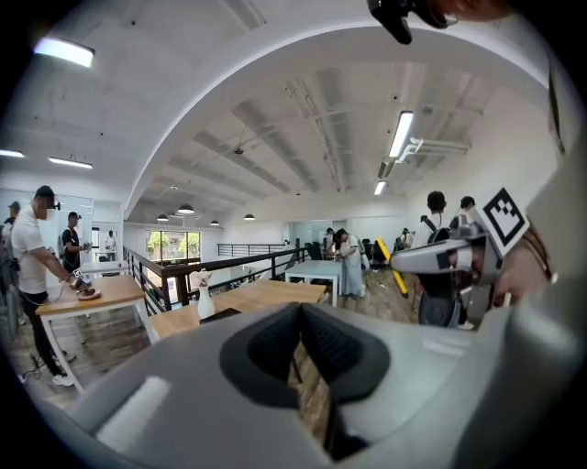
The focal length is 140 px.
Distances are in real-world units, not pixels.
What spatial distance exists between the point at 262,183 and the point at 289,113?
3816 millimetres

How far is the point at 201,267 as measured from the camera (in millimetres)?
1074

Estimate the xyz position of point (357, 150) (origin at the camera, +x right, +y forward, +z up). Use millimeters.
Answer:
(1582, 3132, 2176)

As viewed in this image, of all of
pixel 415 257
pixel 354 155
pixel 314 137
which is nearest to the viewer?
pixel 415 257

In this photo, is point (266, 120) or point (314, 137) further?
point (314, 137)

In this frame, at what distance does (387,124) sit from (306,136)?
70.38 inches

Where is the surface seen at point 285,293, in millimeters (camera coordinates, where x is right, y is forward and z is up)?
(-98, 1164, -534)

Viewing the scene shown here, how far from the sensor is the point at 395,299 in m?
2.208

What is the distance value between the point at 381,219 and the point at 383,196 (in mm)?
1008

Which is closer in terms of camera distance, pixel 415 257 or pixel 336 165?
pixel 415 257

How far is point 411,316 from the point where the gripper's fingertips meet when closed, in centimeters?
260.8

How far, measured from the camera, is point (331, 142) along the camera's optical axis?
2791 mm

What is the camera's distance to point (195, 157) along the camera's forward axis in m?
3.267

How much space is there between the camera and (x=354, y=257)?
264.2 cm

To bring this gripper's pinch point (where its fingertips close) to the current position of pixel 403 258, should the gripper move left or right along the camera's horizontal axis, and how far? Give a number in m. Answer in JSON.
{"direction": "right", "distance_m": 0.133}

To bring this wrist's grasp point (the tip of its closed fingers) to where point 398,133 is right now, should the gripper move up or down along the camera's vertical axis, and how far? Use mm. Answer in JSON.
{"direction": "up", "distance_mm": 1626}

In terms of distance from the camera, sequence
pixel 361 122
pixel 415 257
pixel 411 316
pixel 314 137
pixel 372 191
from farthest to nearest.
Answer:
pixel 372 191
pixel 314 137
pixel 361 122
pixel 411 316
pixel 415 257

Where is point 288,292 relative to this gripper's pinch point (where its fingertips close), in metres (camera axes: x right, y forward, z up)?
(-0.083, 1.078, -0.482)

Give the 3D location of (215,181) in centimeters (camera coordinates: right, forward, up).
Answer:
(-301.3, 449.9, 191.7)

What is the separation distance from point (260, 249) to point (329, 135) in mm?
5482

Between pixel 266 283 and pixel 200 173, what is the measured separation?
4.638 meters

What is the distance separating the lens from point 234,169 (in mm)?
4330

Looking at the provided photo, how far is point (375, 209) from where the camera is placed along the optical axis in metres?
5.359

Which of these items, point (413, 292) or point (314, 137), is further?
point (314, 137)

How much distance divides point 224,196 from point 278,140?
4.352 m

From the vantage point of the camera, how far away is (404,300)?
2090mm

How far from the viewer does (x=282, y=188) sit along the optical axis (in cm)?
611.2
